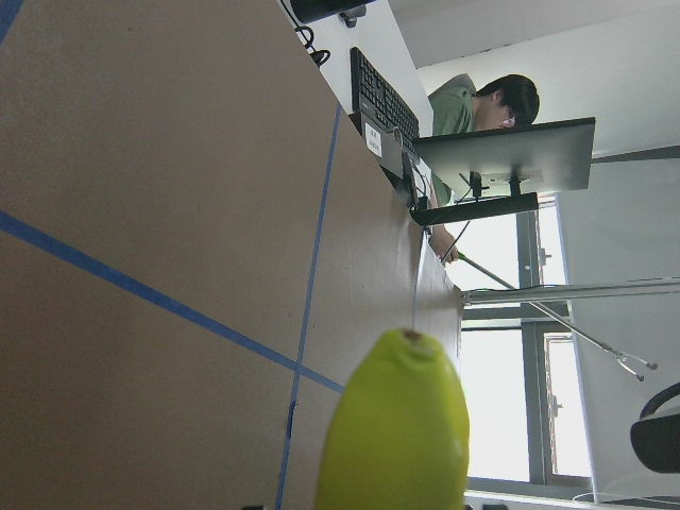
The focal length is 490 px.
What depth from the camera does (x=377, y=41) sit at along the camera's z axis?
1.239 m

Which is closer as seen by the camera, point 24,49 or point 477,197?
point 24,49

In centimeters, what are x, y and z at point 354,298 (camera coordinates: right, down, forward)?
(2.1, 6.0, 72.1)

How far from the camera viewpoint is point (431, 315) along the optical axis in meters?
1.086

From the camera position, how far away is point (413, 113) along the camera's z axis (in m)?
1.482

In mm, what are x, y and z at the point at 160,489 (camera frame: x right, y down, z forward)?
(-135, 175, 372)

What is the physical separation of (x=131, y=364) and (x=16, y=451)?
91 mm

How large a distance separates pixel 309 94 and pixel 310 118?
1.35 inches

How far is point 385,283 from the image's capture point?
844 millimetres

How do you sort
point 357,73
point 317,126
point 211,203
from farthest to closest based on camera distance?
point 357,73 → point 317,126 → point 211,203

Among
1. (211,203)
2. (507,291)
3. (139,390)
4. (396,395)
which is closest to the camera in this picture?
(396,395)

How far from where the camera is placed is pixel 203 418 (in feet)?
1.376

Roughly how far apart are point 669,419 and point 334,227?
0.520 metres

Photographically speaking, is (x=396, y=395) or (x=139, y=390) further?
(x=139, y=390)

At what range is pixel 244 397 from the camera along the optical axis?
0.472 metres

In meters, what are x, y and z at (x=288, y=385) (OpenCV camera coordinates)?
(-0.057, 0.141, 0.544)

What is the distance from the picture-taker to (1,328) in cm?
27.9

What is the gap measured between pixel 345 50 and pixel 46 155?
842 mm

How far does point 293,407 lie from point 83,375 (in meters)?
0.270

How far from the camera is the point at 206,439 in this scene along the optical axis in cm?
42.1

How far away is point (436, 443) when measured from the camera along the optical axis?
95 mm

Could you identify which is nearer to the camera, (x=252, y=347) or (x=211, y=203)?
(x=211, y=203)

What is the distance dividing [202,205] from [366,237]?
1.247ft
